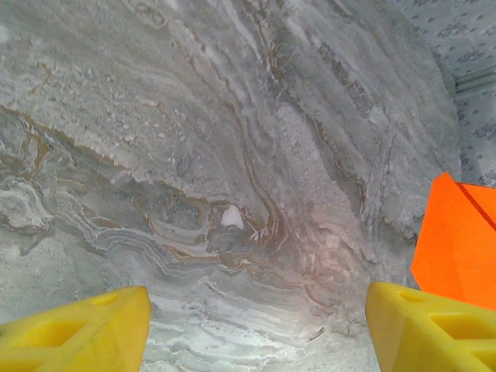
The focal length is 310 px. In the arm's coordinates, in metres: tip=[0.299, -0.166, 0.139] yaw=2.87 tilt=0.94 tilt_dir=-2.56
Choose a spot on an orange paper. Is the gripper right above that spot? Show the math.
Orange paper: pixel (457, 240)
Going straight down, the gripper lands at: (122, 275)
Gap right in the image ≈ 0.258 m
Gap up in the image ≈ 0.023 m
Image right, in the arm's axes = (cos(yaw), sin(yaw)) = (cos(2.87), sin(2.87)) = (-0.963, 0.268)
Image up, in the arm's axes = (-sin(yaw), cos(yaw)) = (-0.268, -0.963)
Move = gap right * image right + gap up * image up = 0.258 * (-0.963, 0.268) + 0.023 * (-0.268, -0.963) = (-0.255, 0.047) m
New position = tip + move = (0.299, -0.166) + (-0.255, 0.047) = (0.044, -0.119) m
Distance to move = sqrt((-0.255)^2 + 0.047^2) = 0.259 m
Lined up (within 0.02 m)? 0.259 >= 0.02, so no
